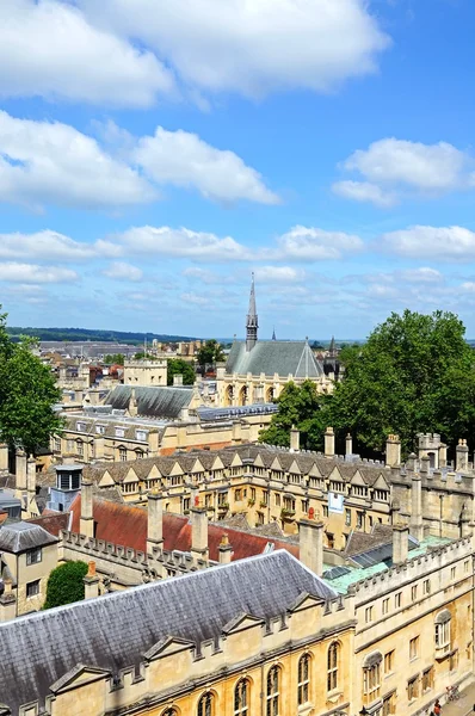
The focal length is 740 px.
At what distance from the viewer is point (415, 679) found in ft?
101

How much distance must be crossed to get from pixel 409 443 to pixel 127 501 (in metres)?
24.9

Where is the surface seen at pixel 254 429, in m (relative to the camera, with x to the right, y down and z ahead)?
(1.69, 6.93, 72.12)

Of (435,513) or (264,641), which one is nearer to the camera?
(264,641)

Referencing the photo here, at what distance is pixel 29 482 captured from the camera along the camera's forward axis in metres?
41.4

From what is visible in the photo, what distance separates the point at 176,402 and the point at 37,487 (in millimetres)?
29257

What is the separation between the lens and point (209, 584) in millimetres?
24344

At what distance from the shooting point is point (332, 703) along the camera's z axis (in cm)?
2586

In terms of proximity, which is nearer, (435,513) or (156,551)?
(156,551)

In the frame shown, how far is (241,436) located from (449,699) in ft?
100

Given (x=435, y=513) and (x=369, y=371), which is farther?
(x=369, y=371)

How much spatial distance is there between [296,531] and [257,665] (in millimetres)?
25249

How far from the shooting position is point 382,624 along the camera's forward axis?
2809 centimetres

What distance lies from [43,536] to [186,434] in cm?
2773

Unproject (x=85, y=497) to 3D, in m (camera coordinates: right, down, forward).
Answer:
(-7.32, 6.69, 35.56)

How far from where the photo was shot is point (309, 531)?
90.0 ft

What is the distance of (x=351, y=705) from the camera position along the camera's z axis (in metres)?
26.7

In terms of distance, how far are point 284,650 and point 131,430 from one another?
37301 mm

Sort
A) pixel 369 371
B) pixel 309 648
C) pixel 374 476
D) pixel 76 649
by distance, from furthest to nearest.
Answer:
pixel 369 371
pixel 374 476
pixel 309 648
pixel 76 649

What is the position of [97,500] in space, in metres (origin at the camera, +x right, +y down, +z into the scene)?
(-7.36, 7.48, 38.78)

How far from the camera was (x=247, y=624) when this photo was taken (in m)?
22.7

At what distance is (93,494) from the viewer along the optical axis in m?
39.8

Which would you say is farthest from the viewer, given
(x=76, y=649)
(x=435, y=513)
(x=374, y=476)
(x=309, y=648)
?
(x=374, y=476)
